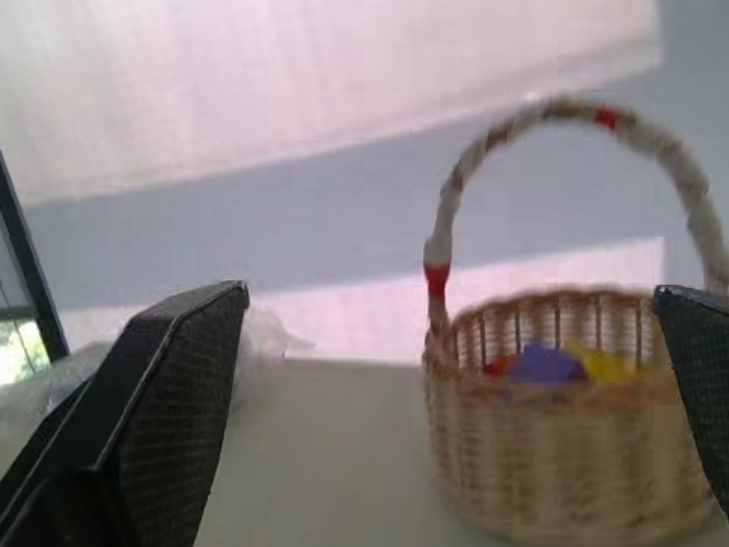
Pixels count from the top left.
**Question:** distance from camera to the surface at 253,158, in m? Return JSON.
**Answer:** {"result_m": 0.787}

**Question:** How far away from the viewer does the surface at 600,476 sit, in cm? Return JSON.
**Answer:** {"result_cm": 33.2}

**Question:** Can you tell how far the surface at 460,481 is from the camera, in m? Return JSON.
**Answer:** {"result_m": 0.365}

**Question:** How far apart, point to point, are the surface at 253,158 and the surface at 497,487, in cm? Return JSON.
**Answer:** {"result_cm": 56.7}

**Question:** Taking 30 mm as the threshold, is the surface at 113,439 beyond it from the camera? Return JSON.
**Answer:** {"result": true}

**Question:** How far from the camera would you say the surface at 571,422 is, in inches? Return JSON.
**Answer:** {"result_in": 12.7}

